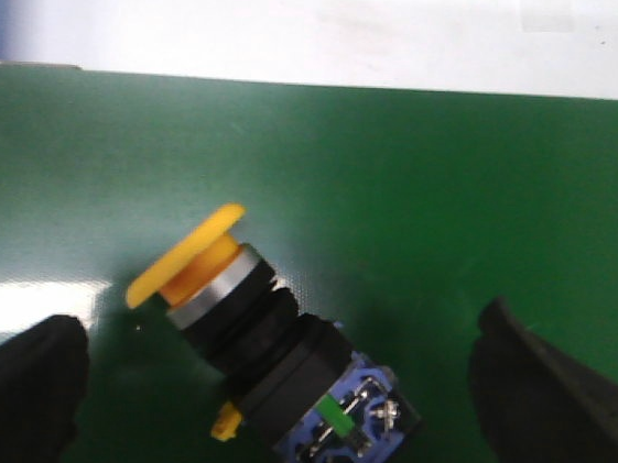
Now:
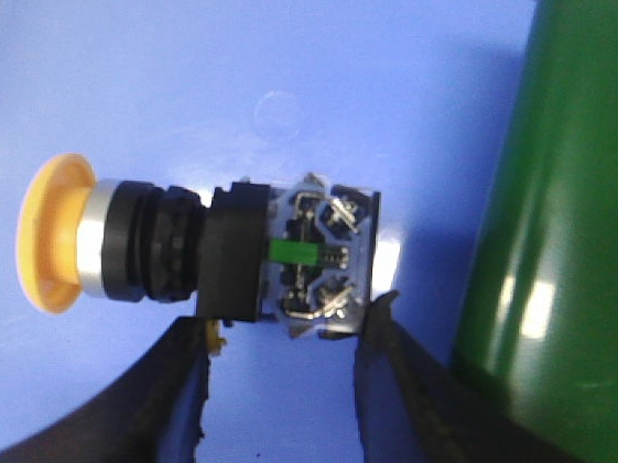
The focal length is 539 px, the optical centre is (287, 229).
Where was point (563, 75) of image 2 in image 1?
out of view
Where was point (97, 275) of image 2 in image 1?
moved
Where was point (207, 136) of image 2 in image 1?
out of view
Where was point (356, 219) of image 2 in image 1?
moved
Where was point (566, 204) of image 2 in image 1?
out of view
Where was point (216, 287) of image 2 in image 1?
moved
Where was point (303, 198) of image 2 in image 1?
moved
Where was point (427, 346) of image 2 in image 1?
out of view
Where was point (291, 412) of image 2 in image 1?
out of view
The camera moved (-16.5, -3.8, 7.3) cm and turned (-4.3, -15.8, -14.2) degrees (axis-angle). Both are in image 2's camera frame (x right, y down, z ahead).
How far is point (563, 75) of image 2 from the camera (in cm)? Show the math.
Same point in image 1: out of view, so can't triangulate
Estimated depth ≈ 10.7 cm
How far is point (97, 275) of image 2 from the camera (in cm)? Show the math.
Same point in image 1: it moved, so can't triangulate
Estimated depth ≈ 12.2 cm
